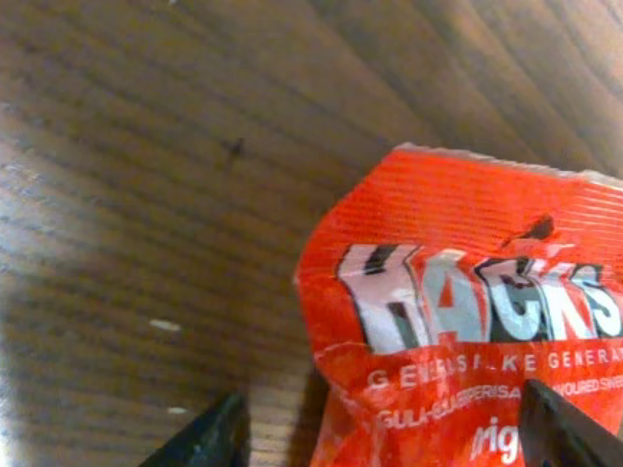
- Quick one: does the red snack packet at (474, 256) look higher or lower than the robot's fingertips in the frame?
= higher
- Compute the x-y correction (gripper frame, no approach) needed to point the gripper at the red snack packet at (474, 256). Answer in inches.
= 0.9 to the right; 1.0 up
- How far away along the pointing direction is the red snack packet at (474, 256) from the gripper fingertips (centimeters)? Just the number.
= 2.8
